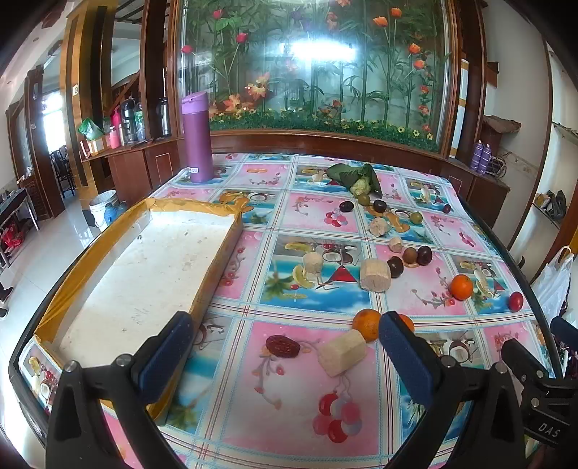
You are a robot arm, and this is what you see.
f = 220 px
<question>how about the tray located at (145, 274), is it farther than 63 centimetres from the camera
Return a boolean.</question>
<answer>False</answer>
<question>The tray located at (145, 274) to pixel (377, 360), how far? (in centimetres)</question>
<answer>I'd say 29.1 centimetres.</answer>
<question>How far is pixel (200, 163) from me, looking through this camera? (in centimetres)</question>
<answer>About 47.3 centimetres.</answer>
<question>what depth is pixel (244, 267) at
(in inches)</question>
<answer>Its depth is about 10.8 inches.</answer>
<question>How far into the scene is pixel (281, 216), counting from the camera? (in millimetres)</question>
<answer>Pixel (281, 216) sits about 371 millimetres away.</answer>
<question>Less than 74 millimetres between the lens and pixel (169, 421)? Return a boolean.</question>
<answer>False</answer>
